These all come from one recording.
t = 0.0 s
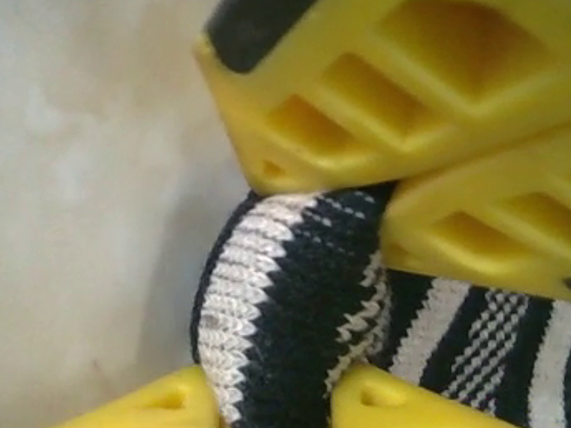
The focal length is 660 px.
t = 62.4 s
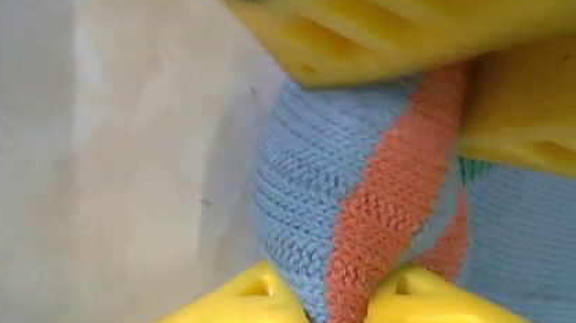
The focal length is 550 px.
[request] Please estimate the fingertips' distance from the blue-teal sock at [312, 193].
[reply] 2.6 centimeters
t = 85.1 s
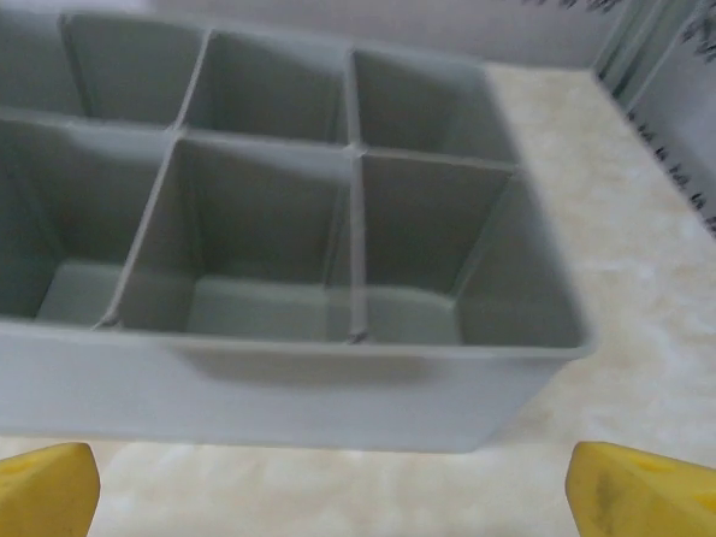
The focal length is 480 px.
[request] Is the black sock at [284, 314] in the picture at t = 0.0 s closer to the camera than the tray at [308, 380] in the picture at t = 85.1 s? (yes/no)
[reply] yes
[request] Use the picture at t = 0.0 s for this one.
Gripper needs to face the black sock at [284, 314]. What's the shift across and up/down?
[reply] 0.2 centimeters right, 2.2 centimeters up
